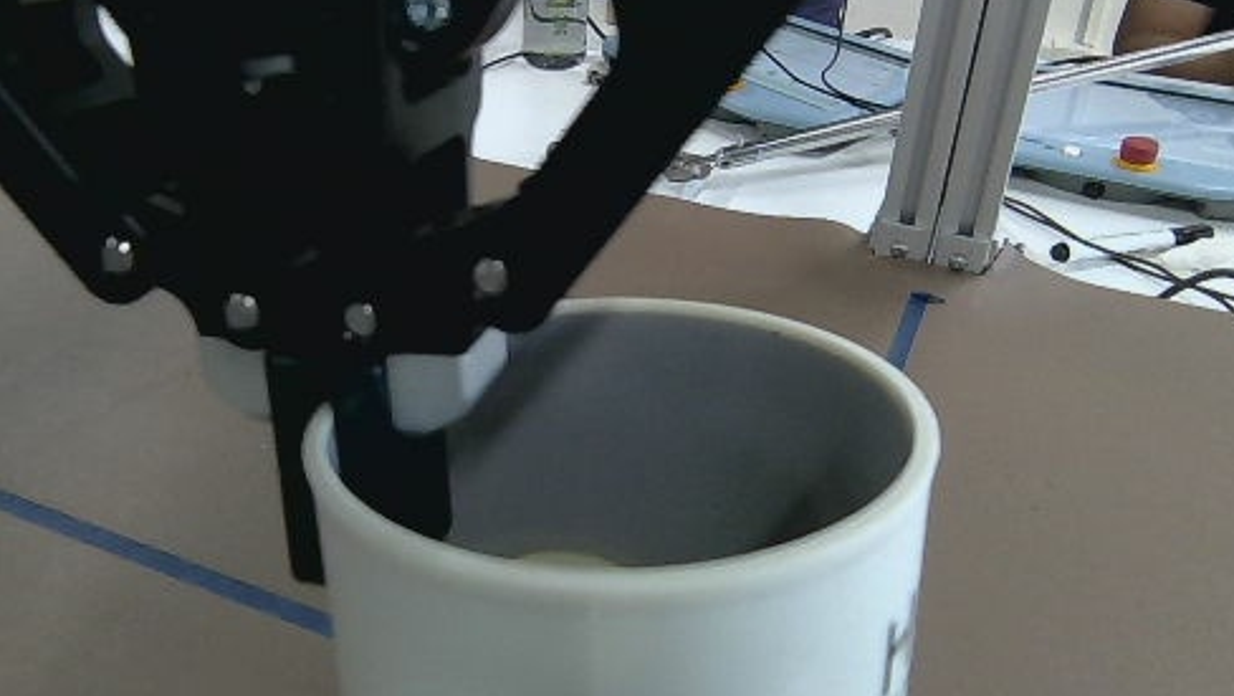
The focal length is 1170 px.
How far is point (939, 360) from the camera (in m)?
0.600
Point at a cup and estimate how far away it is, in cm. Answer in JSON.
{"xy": [623, 669], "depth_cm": 14.8}
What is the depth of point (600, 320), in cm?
20.4
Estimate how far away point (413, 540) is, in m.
0.153
